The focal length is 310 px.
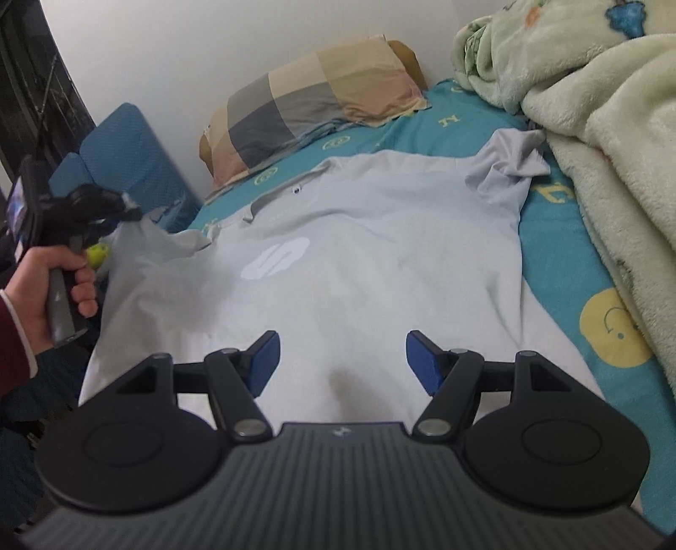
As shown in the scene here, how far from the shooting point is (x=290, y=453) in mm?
47

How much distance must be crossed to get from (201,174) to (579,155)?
1295 millimetres

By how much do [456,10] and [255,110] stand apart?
0.844 m

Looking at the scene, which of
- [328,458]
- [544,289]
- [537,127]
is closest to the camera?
[328,458]

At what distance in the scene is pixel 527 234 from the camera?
26.8 centimetres

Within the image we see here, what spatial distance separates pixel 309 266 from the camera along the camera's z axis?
13.53 inches

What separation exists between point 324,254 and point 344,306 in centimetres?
9.4

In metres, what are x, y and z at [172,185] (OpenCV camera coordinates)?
(-0.719, -0.325, 1.146)

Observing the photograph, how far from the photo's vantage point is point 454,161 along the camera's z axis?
395 mm

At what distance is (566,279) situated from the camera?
21.2 centimetres

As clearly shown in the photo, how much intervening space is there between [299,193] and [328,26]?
80.2 cm

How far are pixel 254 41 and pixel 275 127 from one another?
43.8 centimetres

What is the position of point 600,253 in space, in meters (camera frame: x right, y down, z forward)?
(0.204, -0.009, 0.189)

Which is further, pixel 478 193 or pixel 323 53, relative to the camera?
pixel 323 53

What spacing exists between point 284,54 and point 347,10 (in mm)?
283

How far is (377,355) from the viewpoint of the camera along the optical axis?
219 mm

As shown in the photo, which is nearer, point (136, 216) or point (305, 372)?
point (305, 372)

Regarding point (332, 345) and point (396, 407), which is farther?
point (332, 345)

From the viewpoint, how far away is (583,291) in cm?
19.6

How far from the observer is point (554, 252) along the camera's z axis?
23.7cm

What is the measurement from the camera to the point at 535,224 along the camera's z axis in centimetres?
27.1

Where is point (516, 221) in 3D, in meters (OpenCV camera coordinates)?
(0.174, -0.042, 0.283)

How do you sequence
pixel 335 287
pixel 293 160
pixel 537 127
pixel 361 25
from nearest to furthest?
pixel 335 287
pixel 537 127
pixel 293 160
pixel 361 25
